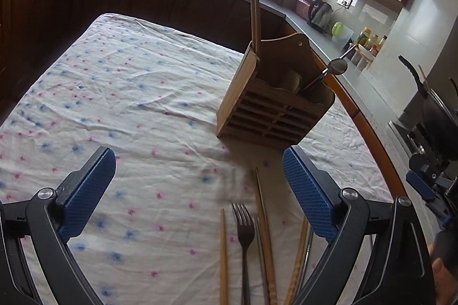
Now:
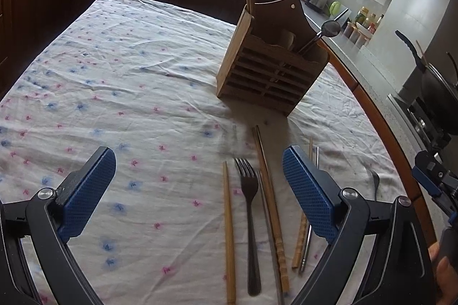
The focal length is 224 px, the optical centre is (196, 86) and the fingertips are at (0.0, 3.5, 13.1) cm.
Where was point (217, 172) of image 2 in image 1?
[214, 220]
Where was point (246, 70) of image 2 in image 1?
[248, 113]
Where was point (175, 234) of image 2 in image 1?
[171, 281]
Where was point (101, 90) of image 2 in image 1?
[97, 130]
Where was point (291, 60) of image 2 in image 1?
[295, 103]
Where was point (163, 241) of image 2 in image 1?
[160, 288]
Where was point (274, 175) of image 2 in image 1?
[271, 218]
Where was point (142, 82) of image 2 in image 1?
[140, 121]
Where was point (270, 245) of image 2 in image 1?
[263, 289]
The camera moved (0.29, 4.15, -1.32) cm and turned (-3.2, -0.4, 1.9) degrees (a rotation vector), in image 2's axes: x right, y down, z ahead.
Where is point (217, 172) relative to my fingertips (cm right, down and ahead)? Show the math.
Match in image 1: (214, 220)
Lens distortion: too large to triangulate
Depth by eye ~ 24.6 cm
Right of the camera ~ 2.4 cm
Down from the camera ~ 10.1 cm
Offset = (right, down, depth) - fingertips = (2.4, 10.1, 24.6) - (0.0, 3.5, 13.1) = (2.4, 6.6, 11.5) cm
Between the fingers? no
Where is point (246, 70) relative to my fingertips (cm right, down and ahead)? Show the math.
Match in image 1: (248, 113)
Lens distortion: small
With the camera's turn undone = (248, 113) rotated by (3.2, 0.4, -1.9) degrees = (250, 99)
Disparity in y = 99 - 70 = 29 px
Pixels from centre = 99 - 86 = 13 px
Depth = (focal length * move down - pixels from centre * move ahead) / disparity = (224 * 4.15 - 13 * (-1.32)) / 29 = (929.6 - (-17.16)) / 29 = 946.76 / 29 = 32.6 cm
Right of the camera = (x - centre x) * depth / focal length = (246 - 196) * 32.6 / 224 = 7.3 cm
Down from the camera = (y - centre y) * depth / focal length = (70 - 86) * 32.6 / 224 = -2.3 cm
Offset = (right, down, depth) - fingertips = (7.3, -2.3, 32.6) - (0.0, 3.5, 13.1) = (7.3, -5.8, 19.5) cm
Between the fingers? no
